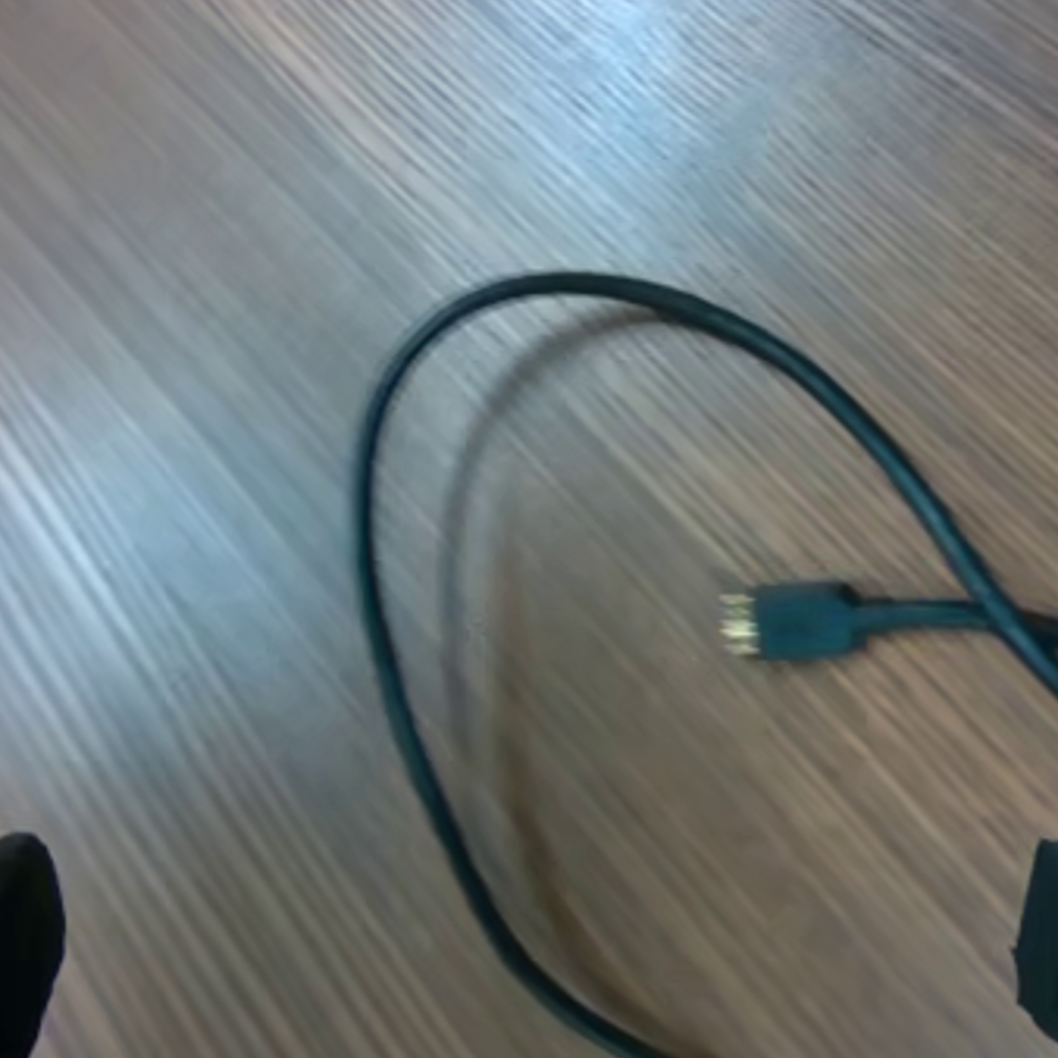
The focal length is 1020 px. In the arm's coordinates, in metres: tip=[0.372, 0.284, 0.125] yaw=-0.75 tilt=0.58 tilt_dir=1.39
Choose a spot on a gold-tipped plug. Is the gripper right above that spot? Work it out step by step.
Gold-tipped plug: at (737, 605)
Where the gripper would land: (765, 712)
Error right in the image ~ -0.006 m
Error up in the image ~ 0.023 m
Image right, in the arm's axes = (cos(yaw), sin(yaw)) = (cos(-0.75), sin(-0.75)) = (0.732, -0.682)
Image up, in the arm's axes = (-sin(yaw), cos(yaw)) = (0.682, 0.732)
Move = error right * image right + error up * image up = -0.006 * (0.732, -0.682) + 0.023 * (0.682, 0.732) = (0.011, 0.021) m
Goal = tip + move = (0.372, 0.284) + (0.011, 0.021) = (0.383, 0.305) m
Length of the move = sqrt(0.011**2 + 0.021**2) = 0.024 m
Lined up (within 0.02 m)? 0.024 >= 0.02, so no
